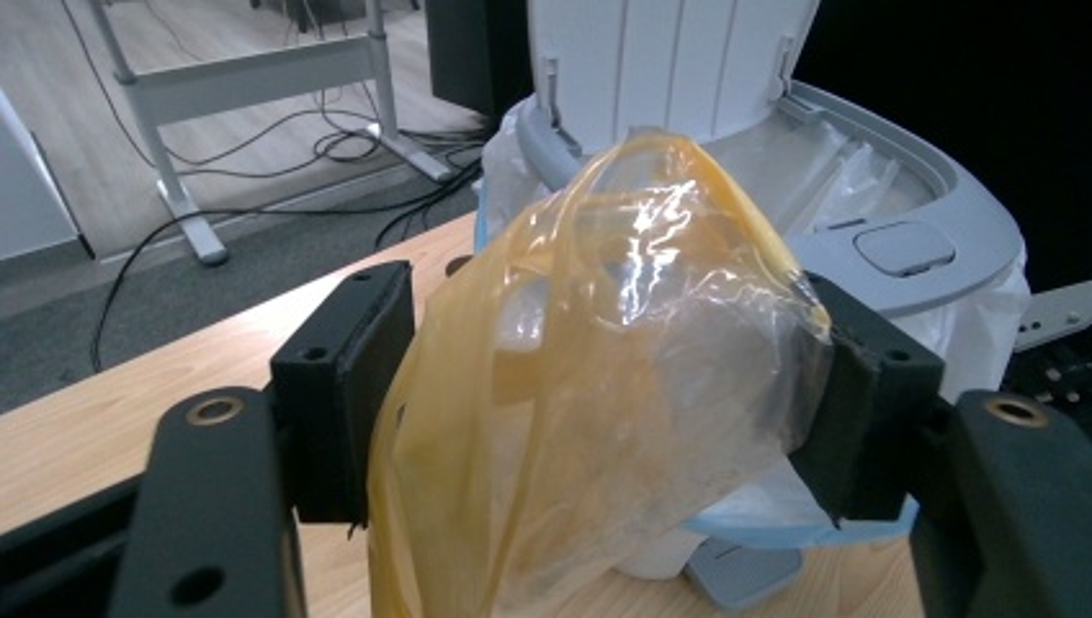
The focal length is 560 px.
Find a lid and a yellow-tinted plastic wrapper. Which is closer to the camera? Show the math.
Lid: at (676, 65), depth ~ 28.4 cm
Yellow-tinted plastic wrapper: at (611, 379), depth ~ 7.9 cm
Comparison: 7.9 < 28.4
Closer to the camera: yellow-tinted plastic wrapper
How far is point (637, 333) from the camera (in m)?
0.079
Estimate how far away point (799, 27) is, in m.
0.300
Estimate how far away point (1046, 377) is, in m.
0.340
